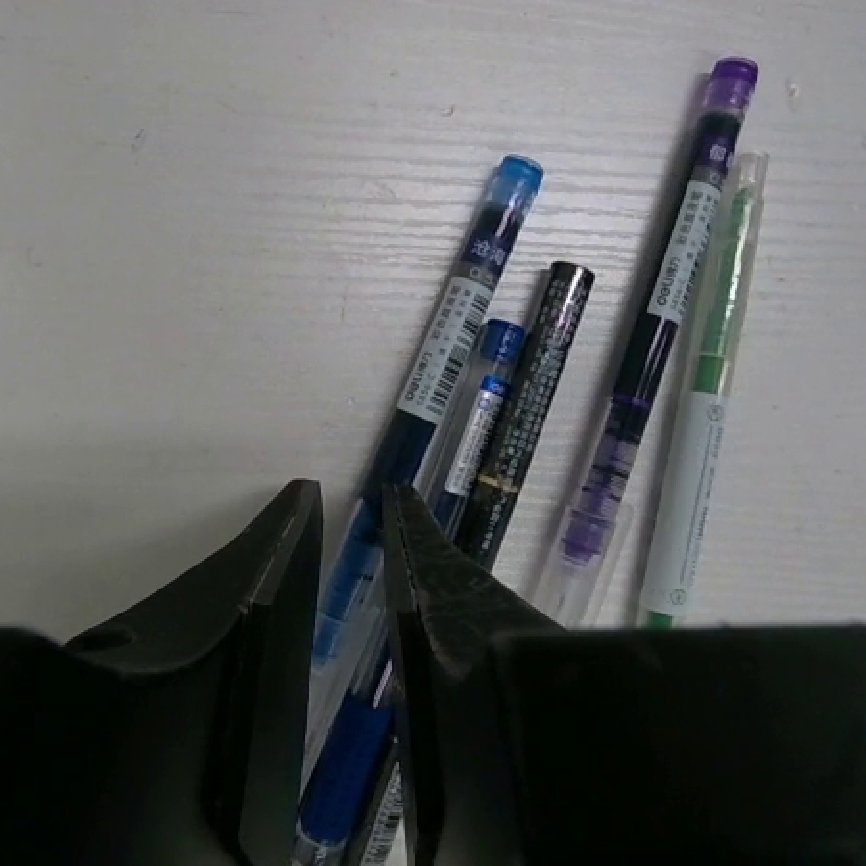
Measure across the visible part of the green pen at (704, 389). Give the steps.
True size ≈ 1.1 cm
Edges: (680, 385), (729, 394)
Size in pixels = √((729 - 680)² + (394 - 385)²) = 50 px
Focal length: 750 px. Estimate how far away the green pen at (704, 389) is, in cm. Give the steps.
Depth = focal length · true size / size in pixels = 750 · 1.1 / 50 = 16.5 cm
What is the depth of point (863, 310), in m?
0.169
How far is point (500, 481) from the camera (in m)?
0.155
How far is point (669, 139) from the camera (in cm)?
16.3
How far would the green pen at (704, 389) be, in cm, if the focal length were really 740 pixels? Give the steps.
Depth = focal length · true size / size in pixels = 740 · 1.1 / 50 = 16.3 cm
